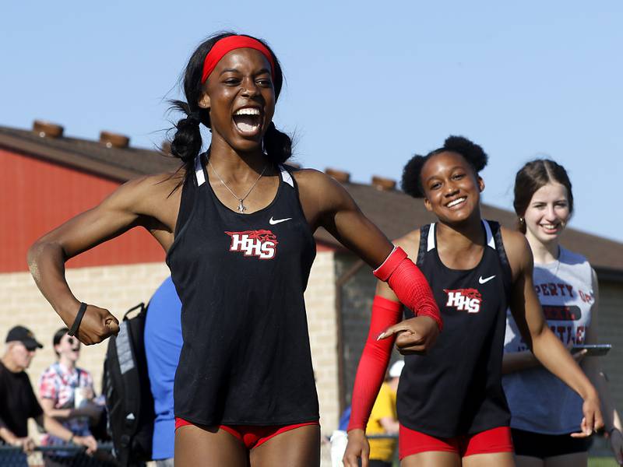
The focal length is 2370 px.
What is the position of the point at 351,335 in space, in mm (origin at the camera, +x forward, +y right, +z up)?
(37719, 637, -1614)

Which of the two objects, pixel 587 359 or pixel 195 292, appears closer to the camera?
pixel 195 292

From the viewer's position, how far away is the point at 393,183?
2368 inches

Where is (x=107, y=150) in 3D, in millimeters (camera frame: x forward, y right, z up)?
(50594, -4339, 1767)

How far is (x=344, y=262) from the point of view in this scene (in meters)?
38.0

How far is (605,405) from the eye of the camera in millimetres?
13094

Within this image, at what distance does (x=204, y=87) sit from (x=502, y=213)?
175ft

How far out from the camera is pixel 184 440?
324 inches

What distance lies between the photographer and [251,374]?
8.15 metres

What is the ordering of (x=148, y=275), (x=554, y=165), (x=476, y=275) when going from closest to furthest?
1. (x=476, y=275)
2. (x=554, y=165)
3. (x=148, y=275)

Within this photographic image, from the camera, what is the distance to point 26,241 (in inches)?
1663

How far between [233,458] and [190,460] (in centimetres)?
15

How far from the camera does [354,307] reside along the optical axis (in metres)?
38.1

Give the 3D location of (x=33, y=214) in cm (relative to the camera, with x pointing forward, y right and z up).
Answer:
(4259, -498, 34)

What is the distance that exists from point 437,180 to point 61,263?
3.77 meters

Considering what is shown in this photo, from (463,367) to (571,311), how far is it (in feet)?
6.60

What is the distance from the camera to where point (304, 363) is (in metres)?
8.29

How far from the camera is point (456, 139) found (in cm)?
1248

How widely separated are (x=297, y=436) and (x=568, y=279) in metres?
5.04

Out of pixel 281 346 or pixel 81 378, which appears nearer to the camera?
pixel 281 346

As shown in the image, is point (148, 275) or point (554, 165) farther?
point (148, 275)

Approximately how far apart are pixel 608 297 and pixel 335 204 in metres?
41.4

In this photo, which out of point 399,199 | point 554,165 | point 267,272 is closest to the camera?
point 267,272
